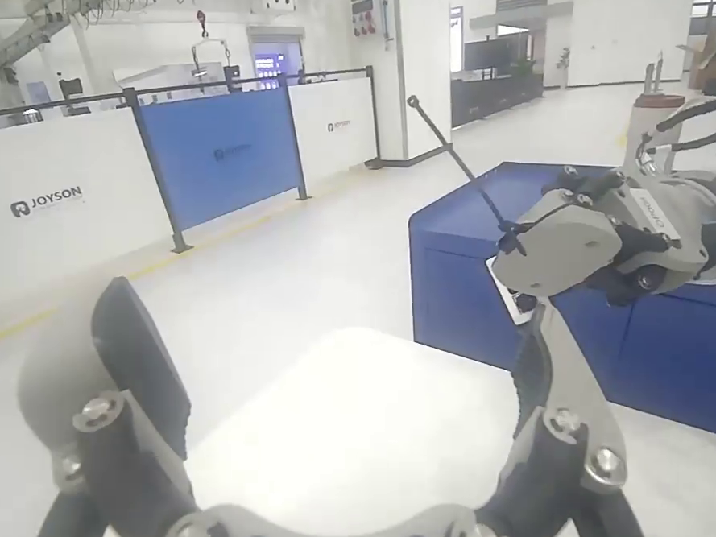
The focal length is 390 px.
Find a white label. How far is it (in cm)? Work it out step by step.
Location: (655, 217)
Endpoints: (634, 188), (668, 237)
Span in pixels = sqrt((668 - 634)**2 + (237 - 188)**2) = 60 px
Physical span ~ 3.3 cm
Depth = focal length * physical span / span in pixels = 390 * 3.3 / 60 = 21.4 cm
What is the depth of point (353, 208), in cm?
355.2
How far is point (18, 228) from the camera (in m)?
2.267
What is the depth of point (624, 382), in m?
0.484
